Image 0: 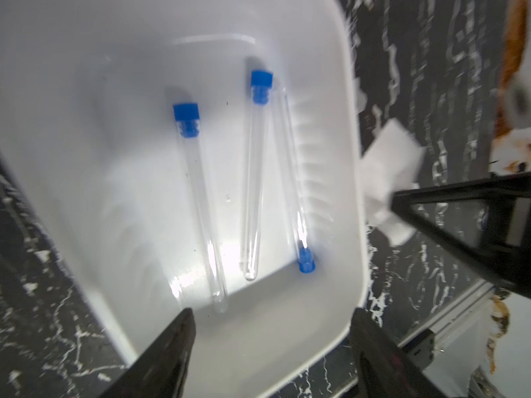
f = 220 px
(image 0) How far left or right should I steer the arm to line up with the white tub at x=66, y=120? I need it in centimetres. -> left 12.1 centimetres
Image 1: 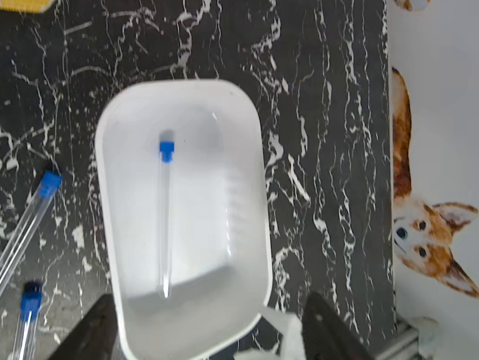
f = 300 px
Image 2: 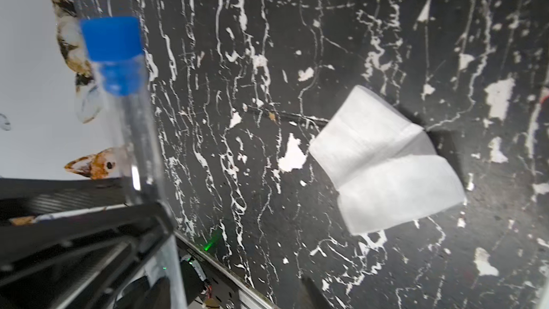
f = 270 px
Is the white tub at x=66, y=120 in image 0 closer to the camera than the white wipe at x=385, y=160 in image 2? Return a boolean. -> true
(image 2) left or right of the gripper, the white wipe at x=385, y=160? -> right
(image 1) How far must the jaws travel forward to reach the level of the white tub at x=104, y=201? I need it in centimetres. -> 13.3 centimetres
